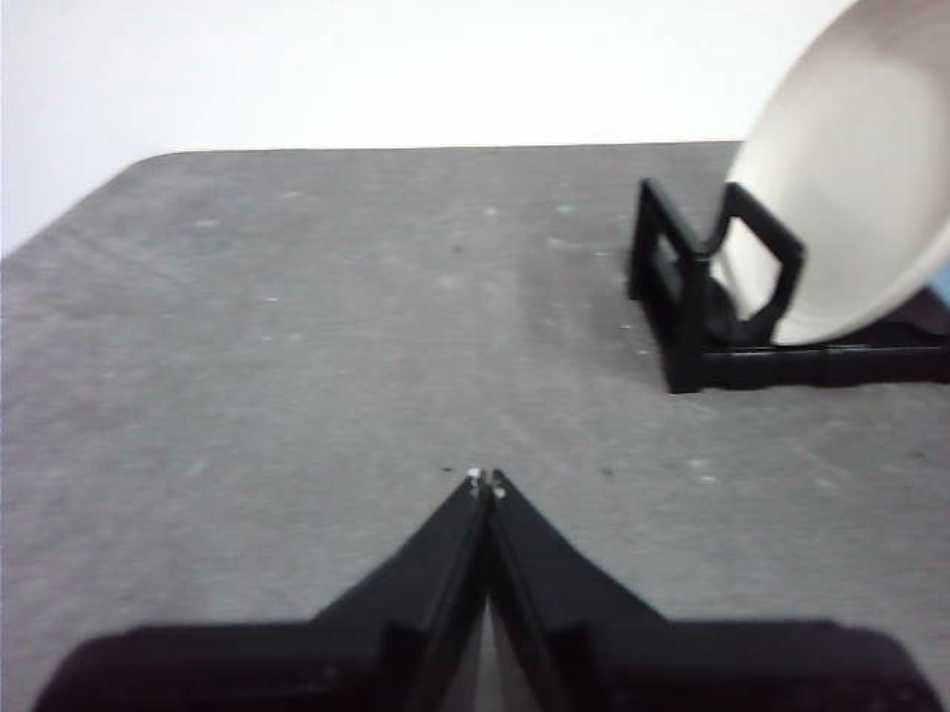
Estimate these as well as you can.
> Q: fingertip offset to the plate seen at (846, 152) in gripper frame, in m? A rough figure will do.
0.21 m right / 0.05 m up / 0.30 m forward
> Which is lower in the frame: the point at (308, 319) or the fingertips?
the fingertips
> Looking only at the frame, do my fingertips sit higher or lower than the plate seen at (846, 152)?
lower
